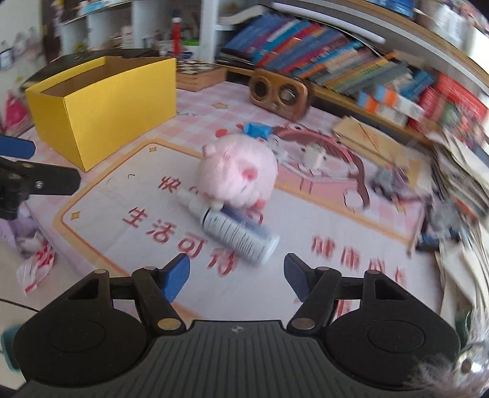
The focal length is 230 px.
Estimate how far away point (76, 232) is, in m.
0.211
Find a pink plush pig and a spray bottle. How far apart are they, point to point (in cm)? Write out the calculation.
Pink plush pig: at (237, 172), depth ≈ 18.7 cm
Spray bottle: at (229, 228), depth ≈ 20.6 cm
Gap in the image plane ≈ 4.8 cm
Depth gap = 20.6 - 18.7 = 1.9 cm
Total distance = √(gap in the image plane² + depth gap²) = √(4.8² + 1.9²) = 5.2 cm
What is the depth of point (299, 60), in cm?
54.6
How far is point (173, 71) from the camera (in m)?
0.341
